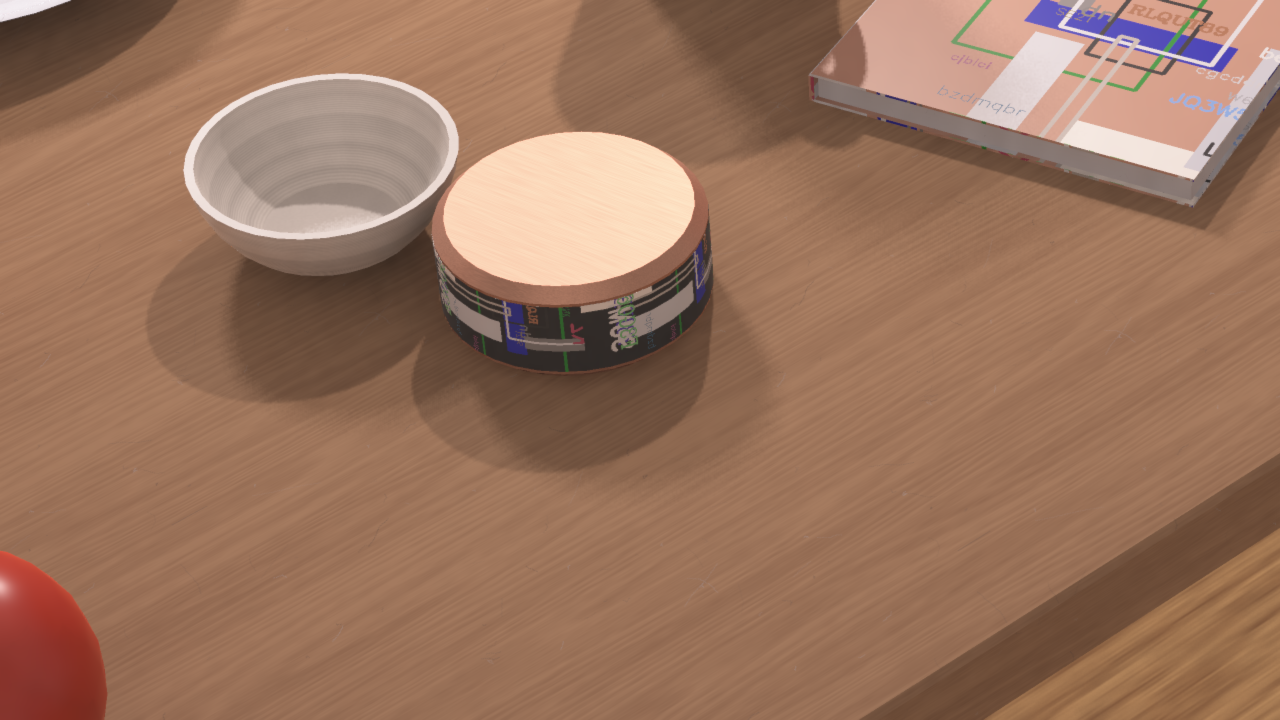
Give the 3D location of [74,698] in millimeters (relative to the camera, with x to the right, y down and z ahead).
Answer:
(-146, 87, 916)

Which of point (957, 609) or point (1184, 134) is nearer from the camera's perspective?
point (957, 609)

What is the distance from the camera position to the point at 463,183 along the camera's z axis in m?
1.095

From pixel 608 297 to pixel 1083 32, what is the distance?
0.218m

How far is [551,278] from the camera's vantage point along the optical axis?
1.056 meters

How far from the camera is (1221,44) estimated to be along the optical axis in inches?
45.84

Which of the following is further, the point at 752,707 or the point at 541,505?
the point at 541,505

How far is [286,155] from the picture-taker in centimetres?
115.1

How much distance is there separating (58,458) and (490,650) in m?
0.161

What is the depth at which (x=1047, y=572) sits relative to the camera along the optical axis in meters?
0.995

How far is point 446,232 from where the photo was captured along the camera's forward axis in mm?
1077

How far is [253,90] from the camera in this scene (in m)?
1.202

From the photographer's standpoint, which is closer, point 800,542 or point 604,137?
point 800,542

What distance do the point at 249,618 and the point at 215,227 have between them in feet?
0.497

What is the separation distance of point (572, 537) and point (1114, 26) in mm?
286

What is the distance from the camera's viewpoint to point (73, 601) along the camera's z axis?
0.937 meters

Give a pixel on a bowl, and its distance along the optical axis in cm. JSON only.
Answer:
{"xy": [323, 171], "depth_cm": 115.3}

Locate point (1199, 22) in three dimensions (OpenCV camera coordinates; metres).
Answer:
(0.185, -0.112, 1.175)
